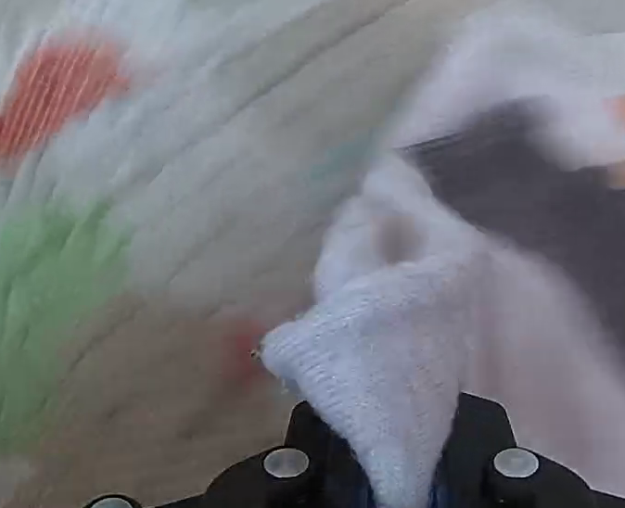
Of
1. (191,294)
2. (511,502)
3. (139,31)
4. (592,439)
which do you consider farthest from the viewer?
(139,31)

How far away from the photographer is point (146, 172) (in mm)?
214

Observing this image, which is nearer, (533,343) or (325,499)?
(325,499)

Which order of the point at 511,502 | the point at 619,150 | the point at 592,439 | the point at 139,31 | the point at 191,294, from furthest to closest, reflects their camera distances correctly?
the point at 139,31 → the point at 619,150 → the point at 191,294 → the point at 592,439 → the point at 511,502

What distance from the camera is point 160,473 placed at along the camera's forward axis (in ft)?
0.49

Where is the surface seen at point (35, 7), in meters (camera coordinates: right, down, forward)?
(-0.162, -0.133, 0.274)

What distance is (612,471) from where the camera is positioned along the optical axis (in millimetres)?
136

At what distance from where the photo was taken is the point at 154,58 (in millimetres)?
252

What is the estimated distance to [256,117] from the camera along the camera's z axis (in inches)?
9.28

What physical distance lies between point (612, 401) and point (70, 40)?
28.6cm

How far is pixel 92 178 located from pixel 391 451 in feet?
0.56

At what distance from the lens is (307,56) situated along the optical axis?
25.9 cm

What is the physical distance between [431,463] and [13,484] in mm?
132

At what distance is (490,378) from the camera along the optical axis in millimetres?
158

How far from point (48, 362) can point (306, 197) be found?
110mm

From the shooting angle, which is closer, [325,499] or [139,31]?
[325,499]

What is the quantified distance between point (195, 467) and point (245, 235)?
8.3 cm

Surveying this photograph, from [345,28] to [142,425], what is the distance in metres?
0.21

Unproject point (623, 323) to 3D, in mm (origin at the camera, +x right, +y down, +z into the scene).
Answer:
(100, 25, 166)

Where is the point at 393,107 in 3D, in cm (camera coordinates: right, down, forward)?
(3.5, -6.4, 24.3)

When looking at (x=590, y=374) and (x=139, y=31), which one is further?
(x=139, y=31)

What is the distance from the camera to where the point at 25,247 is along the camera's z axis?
19.0cm

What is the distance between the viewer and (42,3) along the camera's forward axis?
0.28 metres
